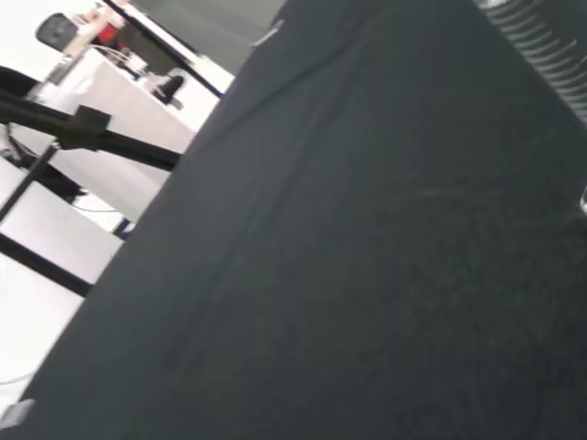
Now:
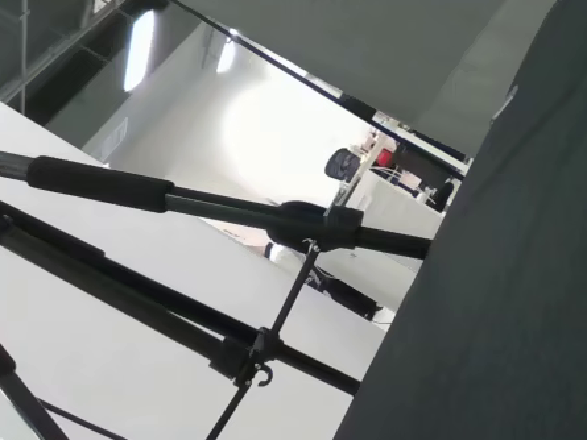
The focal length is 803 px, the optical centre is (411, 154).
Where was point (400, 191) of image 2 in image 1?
[125, 76]
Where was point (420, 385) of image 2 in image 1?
[165, 295]
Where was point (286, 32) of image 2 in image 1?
out of view
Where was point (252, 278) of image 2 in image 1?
out of view
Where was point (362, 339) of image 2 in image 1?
[61, 224]
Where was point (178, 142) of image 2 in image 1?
out of view
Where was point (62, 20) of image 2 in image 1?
out of view
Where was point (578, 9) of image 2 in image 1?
out of view
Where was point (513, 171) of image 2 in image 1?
[274, 112]
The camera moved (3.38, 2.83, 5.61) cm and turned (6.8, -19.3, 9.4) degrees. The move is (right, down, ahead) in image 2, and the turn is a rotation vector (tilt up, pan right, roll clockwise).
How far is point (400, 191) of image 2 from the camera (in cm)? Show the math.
Same point in image 1: (125, 76)
Lens distortion: small
Corrected for the turn = (125, 76) rotated by (-6.8, 19.3, -9.4) degrees = (406, 197)
Disparity in x = 406 - 400 = 6 px, too small to triangulate
Depth ≈ 262.9 cm
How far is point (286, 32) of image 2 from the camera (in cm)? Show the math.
Same point in image 1: out of view, so can't triangulate
Depth ≈ 218.9 cm
